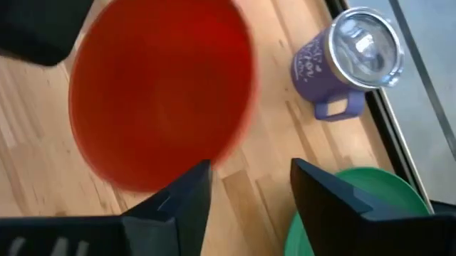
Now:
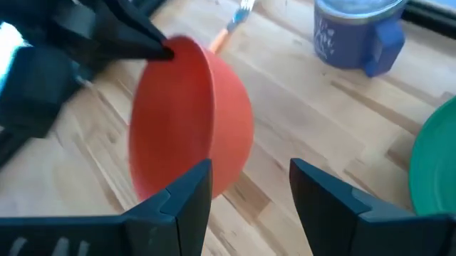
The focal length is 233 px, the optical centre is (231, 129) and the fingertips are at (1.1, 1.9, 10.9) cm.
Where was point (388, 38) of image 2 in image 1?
[351, 106]
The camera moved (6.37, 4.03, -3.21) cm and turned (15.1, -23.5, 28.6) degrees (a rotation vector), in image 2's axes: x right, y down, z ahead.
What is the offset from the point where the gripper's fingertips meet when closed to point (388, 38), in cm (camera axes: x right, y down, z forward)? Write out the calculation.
Same point in image 1: (351, 106)
Lens distortion: small
With the camera's turn undone = (351, 106) rotated by (-15.1, 23.5, -28.6) degrees = (481, 67)
Shift in x = 481 - 388 = 93 px
Pixels from centre = 481 - 231 = 250 px
Depth = (focal length * move right - pixels from centre * move ahead) / shift = (233 * 6.37 - 250 * (-3.21)) / 93 = (1484.21 - (-802.5)) / 93 = 2286.71 / 93 = 24.6 cm
Right of the camera ≈ 16.9 cm
Down from the camera ≈ -9.7 cm
From the fingertips = (right, down, depth) - fingertips = (16.9, -9.7, 24.6) - (1.1, 1.9, 10.9) = (15.8, -11.6, 13.7) cm
Is that point where the fingertips would close? no
